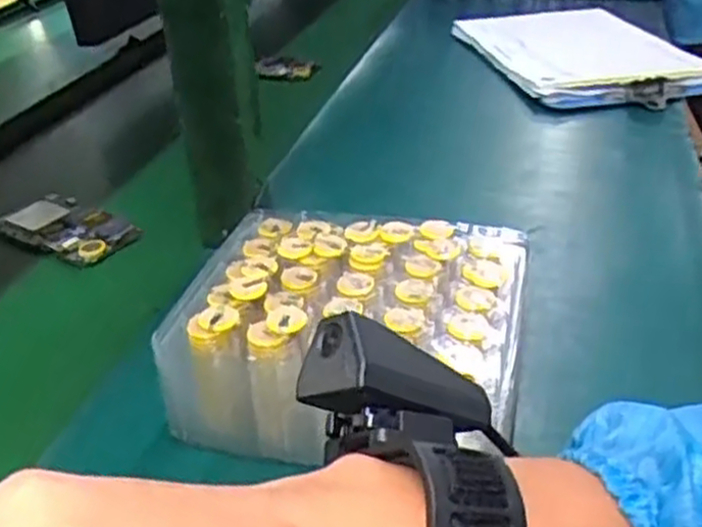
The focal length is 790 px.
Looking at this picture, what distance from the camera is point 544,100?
2.584 ft

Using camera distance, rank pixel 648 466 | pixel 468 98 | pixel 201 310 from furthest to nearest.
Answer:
pixel 468 98 → pixel 201 310 → pixel 648 466

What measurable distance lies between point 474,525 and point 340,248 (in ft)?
0.772

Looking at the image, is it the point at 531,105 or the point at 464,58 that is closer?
the point at 531,105

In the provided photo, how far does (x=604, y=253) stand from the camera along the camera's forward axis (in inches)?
22.04

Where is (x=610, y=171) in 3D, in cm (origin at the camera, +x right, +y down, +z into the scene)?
(21.6, -7.7, 65.8)

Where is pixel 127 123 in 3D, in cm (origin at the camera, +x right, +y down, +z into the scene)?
(-25.1, -15.7, 88.0)

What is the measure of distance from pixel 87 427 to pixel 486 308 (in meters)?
0.219

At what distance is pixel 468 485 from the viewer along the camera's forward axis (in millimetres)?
227

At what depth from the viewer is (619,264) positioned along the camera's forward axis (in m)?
0.555

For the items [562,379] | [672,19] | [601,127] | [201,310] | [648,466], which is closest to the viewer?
[648,466]

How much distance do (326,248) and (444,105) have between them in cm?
41.8

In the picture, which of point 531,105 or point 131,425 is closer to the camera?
point 131,425

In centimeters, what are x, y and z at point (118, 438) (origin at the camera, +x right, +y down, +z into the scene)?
(-12.1, 9.1, 40.8)

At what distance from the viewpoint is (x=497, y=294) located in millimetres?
396

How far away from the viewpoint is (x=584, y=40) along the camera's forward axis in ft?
3.162

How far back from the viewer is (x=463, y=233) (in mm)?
447

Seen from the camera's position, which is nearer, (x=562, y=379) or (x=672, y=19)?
(x=562, y=379)

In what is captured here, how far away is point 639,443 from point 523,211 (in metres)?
0.352

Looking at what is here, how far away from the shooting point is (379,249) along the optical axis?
1.417ft

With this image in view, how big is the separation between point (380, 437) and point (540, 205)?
401 millimetres

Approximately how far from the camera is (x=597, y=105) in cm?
78.0

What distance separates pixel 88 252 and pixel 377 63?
0.406 m
